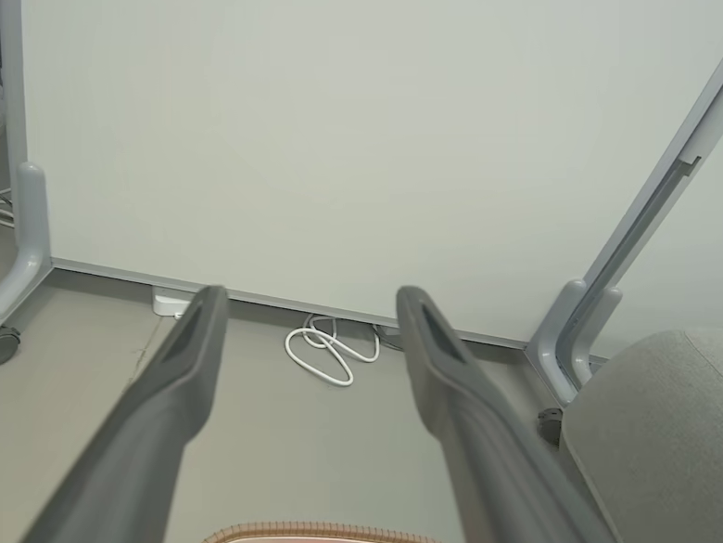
### From the camera, how far is point (331,253)?
about 77.9 cm

### Please tell me the depth of point (298,58) as seen from the camera.
about 60.5 cm

### Estimate how far from the lens point (572,67) is.
about 65.2 cm

### Looking at this photo, what's the depth of point (677,542)?
about 47.7 cm

### Roughly how far is point (572,67) from point (40,329) in the actual scene?
about 90.0 cm

### I want to know how far point (310,384) is from point (218,219).
about 31.9 cm

